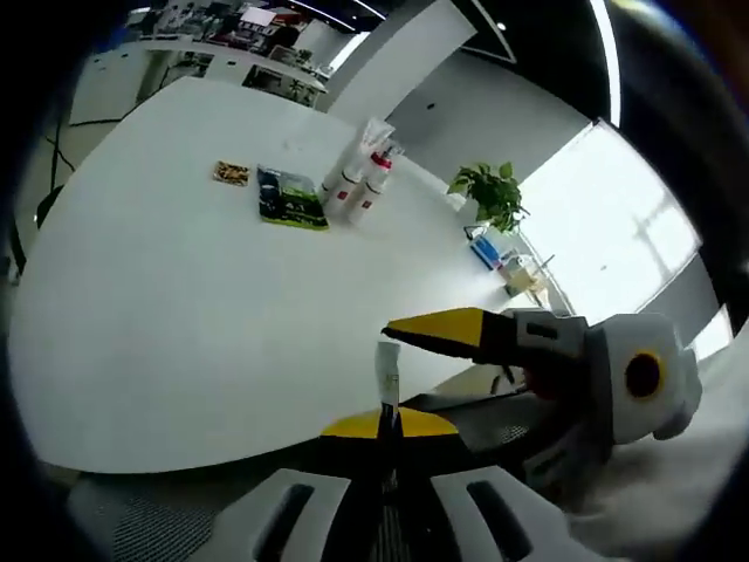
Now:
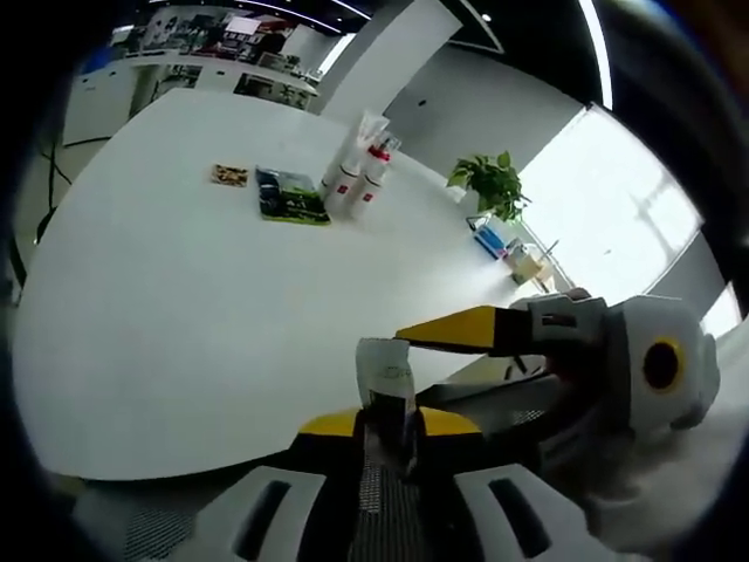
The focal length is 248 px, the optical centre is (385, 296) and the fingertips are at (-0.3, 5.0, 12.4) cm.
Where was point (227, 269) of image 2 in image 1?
[225, 271]
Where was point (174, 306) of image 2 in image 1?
[173, 304]
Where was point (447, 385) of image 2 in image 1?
[434, 395]
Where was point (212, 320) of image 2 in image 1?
[209, 320]
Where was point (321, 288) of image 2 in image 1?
[315, 293]
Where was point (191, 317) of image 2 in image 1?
[188, 316]
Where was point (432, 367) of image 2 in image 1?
[420, 373]
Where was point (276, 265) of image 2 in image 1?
[273, 268]
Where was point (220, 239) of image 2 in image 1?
[219, 239]
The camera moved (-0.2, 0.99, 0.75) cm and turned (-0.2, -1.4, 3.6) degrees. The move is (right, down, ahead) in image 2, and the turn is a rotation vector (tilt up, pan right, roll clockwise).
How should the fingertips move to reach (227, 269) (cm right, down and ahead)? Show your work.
Same point in image 1: (225, 271)
Lens distortion: too large to triangulate
Estimated depth ≈ 21.8 cm
Right of the camera ≈ -16.3 cm
Down from the camera ≈ -2.8 cm
From the fingertips = (right, down, depth) - fingertips = (-16.3, -2.8, 21.8) - (-0.3, 5.0, 12.4) = (-16.0, -7.8, 9.4) cm
If I closed now, would that point be between the fingertips? no
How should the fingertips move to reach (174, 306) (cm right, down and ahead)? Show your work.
Same point in image 1: (173, 304)
Lens distortion: too large to triangulate
Estimated depth ≈ 16.1 cm
Right of the camera ≈ -18.7 cm
Down from the camera ≈ 0.8 cm
From the fingertips = (right, down, depth) - fingertips = (-18.7, 0.8, 16.1) - (-0.3, 5.0, 12.4) = (-18.4, -4.2, 3.7) cm
If I closed now, would that point be between the fingertips? no
